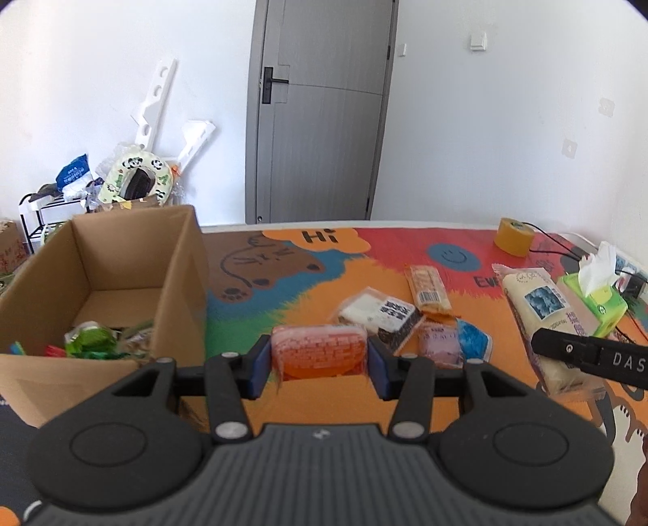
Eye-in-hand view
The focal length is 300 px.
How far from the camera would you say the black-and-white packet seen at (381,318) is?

approx. 266mm

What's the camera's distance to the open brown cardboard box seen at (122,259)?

approx. 274mm

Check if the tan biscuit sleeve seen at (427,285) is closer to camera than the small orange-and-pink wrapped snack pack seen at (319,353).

no

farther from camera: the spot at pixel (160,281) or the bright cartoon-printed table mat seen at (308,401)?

the spot at pixel (160,281)

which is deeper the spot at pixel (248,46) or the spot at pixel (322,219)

the spot at pixel (322,219)

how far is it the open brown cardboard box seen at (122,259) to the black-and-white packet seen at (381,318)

approx. 274mm

